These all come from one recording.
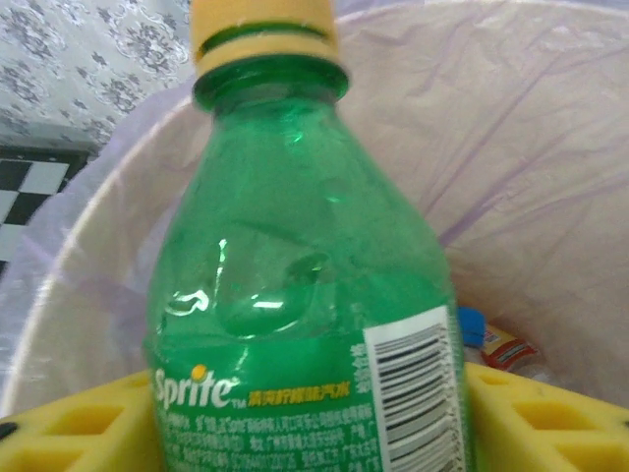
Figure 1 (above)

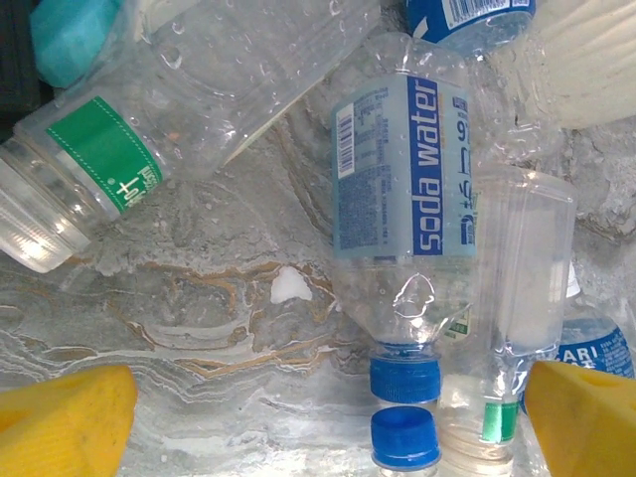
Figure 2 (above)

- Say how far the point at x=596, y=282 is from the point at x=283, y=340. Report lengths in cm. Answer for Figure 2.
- 26.7 cm
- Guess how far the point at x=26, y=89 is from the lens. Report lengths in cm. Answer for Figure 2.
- 11.3 cm
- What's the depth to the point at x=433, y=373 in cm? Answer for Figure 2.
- 17.3 cm
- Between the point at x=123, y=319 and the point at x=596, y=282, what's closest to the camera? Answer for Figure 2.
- The point at x=123, y=319
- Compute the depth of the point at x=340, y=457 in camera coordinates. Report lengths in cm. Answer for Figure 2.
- 19.4 cm
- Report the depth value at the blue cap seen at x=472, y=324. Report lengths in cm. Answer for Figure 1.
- 22.2 cm
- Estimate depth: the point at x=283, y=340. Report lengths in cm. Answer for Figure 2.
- 18.7 cm
